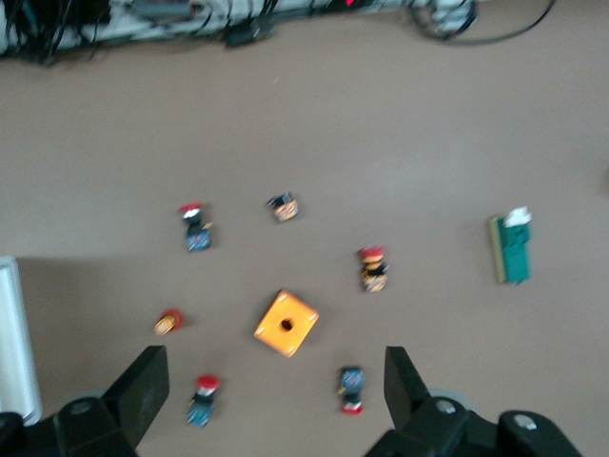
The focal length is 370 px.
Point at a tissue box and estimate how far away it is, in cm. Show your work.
Location: (512, 250)
Edges: (510, 211), (510, 283)
Apparent size = 283 − 211 = 72 px
Real size ≈ 13.0 cm
Distance from the camera = focal length × real size / apparent size = 370 × 13.0 / 72 = 66.8 cm
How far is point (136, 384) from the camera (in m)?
0.123
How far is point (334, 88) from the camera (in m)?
0.663
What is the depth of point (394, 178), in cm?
67.2
